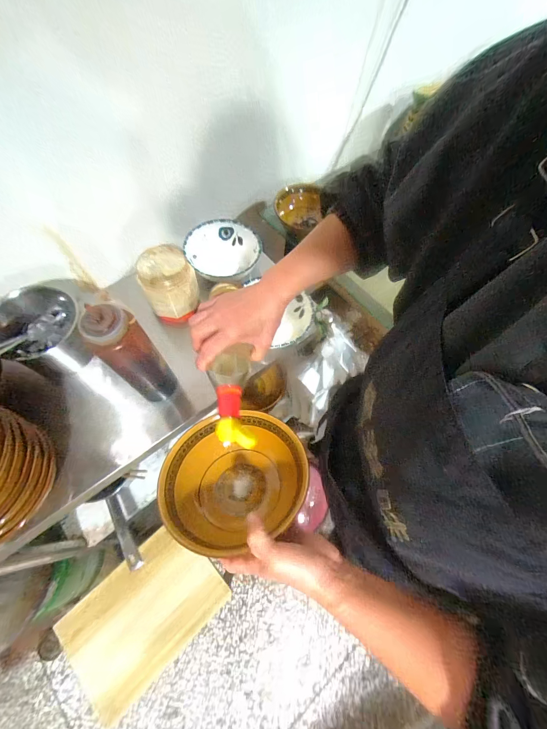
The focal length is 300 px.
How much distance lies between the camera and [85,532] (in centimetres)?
75.6

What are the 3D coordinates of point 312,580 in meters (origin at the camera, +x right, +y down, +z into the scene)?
(0.039, 0.215, 0.295)

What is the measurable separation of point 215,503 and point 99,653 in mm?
616

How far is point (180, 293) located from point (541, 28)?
21.26 inches

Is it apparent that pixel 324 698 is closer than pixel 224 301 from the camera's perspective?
No

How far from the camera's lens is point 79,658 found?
65.3 centimetres

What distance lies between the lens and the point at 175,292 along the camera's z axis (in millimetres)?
580

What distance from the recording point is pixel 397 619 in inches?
10.68

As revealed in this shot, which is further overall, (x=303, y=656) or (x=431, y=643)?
(x=303, y=656)

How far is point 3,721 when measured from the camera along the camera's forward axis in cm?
90.8

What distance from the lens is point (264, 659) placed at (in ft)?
3.347

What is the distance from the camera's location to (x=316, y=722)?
97.5 cm

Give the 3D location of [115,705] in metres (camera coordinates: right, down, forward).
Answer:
(-0.331, 0.712, 0.619)

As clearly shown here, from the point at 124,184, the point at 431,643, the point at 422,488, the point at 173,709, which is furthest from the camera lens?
the point at 173,709

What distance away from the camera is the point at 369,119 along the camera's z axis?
1.005 meters

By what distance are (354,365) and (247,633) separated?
103.2cm

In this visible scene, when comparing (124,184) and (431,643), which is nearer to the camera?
(431,643)

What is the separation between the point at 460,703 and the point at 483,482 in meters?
0.193

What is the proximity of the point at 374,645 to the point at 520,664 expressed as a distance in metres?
0.122

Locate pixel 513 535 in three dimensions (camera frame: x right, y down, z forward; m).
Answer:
(0.138, 0.098, 0.170)

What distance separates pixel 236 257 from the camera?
30.05 inches

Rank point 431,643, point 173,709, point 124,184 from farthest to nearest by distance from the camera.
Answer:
point 173,709, point 124,184, point 431,643

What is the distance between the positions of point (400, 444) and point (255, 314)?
0.219 meters
